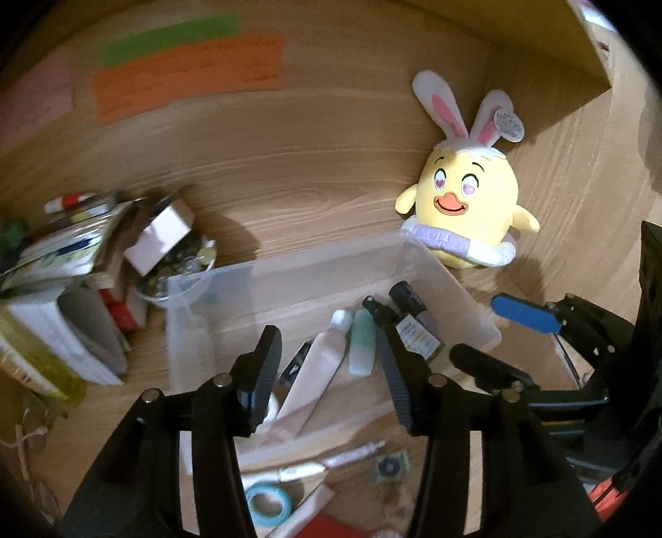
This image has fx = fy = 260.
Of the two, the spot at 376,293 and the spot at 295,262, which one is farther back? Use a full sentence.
Of the spot at 376,293 and the spot at 295,262, the more distant from the viewpoint is the spot at 376,293.
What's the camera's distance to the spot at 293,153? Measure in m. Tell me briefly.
The depth of the spot at 293,153 is 0.281 metres.
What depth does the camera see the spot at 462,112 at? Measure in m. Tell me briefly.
The depth of the spot at 462,112 is 0.309 metres.
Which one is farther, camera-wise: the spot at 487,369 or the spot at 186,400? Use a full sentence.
Ranking the spot at 487,369 and the spot at 186,400 by depth, the farther comes out as the spot at 487,369.
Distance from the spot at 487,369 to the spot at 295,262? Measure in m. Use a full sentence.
Between the spot at 295,262 and the spot at 487,369, the distance is 0.186 metres.
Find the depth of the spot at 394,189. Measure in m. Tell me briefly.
The depth of the spot at 394,189 is 0.380 metres.
